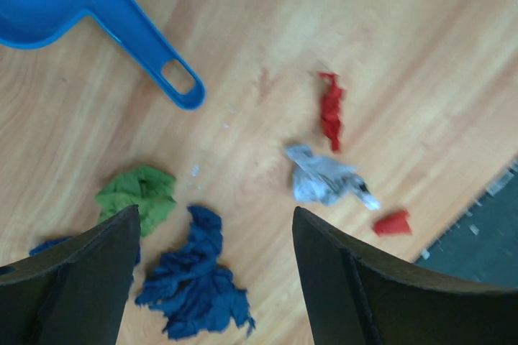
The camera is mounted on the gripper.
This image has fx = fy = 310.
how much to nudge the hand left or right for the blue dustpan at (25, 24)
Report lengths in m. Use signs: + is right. -0.104
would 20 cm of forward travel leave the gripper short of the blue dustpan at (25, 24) no
